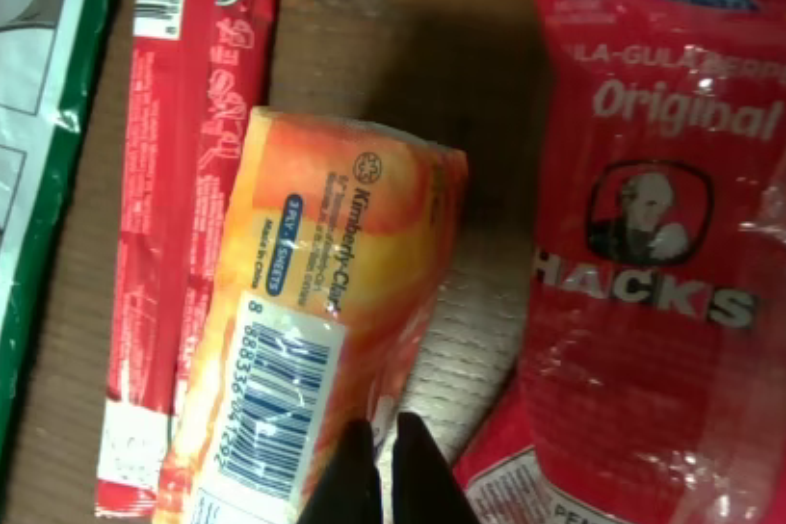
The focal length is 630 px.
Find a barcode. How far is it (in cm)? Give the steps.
Pixel: (288, 361)
Edge pixels: (235, 403), (312, 420)
Size in the image = √((312 − 235)² + (420 − 403)²) = 79 px
Actual size ≈ 1.2 cm
Distance = focal length × actual size ÷ size in the image = 630 × 1.2 ÷ 79 = 9.6 cm
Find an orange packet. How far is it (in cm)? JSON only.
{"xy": [343, 214], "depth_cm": 8.4}
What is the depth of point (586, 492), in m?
0.098
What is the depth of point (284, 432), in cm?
9.1
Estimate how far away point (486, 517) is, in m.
0.114
